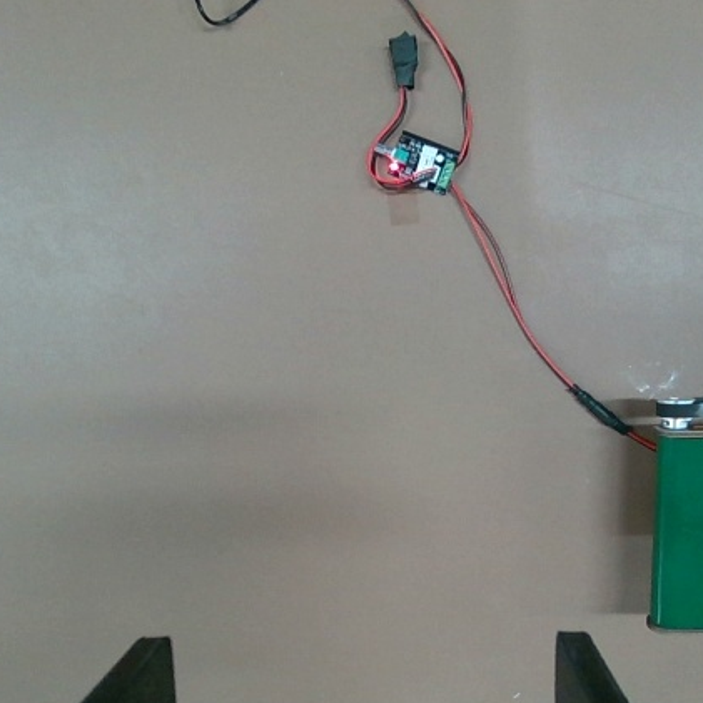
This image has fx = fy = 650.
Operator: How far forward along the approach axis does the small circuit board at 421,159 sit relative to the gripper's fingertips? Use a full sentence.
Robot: Measured along the approach axis, the fingertips are short of the small circuit board at 421,159 by 362 mm.
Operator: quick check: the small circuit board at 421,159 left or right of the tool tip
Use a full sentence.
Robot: With respect to the fingers, the small circuit board at 421,159 is located on the right.
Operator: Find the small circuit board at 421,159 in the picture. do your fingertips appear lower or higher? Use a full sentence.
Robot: The fingertips are lower in the picture.
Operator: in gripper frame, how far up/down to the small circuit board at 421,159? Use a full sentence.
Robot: For the arm to point straight at the small circuit board at 421,159, its up/down shift in the gripper frame is 223 mm up.
